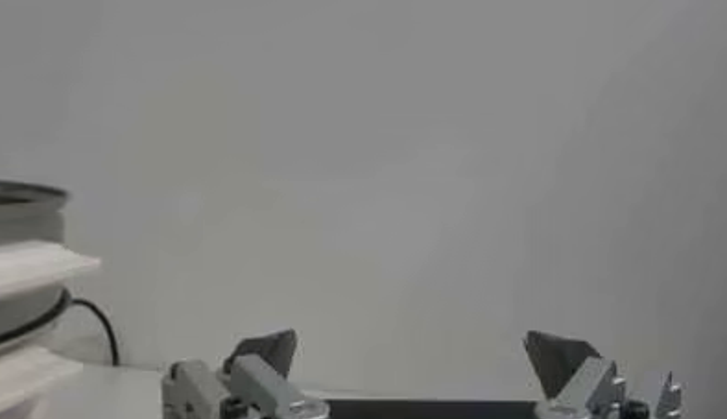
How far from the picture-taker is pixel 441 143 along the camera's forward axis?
65.4 centimetres

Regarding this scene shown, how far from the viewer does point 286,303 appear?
69.8 cm

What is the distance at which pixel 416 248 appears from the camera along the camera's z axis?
66.9 centimetres

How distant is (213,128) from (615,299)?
47.8 centimetres

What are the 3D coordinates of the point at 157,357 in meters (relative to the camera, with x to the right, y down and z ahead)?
(-0.241, 0.173, 0.727)

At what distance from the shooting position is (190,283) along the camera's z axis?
714 millimetres

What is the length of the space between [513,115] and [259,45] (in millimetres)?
287

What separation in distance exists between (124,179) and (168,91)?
0.378 ft

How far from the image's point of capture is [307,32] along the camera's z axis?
26.20 inches

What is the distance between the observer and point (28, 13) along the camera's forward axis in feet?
2.342

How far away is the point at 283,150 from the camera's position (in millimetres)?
682

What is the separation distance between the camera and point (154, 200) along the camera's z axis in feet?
2.333

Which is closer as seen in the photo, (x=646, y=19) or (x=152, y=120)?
(x=646, y=19)

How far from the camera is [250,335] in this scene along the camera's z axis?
709mm

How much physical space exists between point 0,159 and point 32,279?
518 mm

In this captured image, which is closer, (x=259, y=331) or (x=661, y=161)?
(x=661, y=161)

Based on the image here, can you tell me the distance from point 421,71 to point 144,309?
0.420 metres

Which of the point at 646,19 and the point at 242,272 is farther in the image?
the point at 242,272

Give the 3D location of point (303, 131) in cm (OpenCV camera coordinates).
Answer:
(-6.6, -8.5, 67.7)

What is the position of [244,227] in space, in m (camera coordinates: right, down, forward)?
(-0.134, 0.021, 0.698)

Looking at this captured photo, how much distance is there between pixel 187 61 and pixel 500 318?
1.472ft
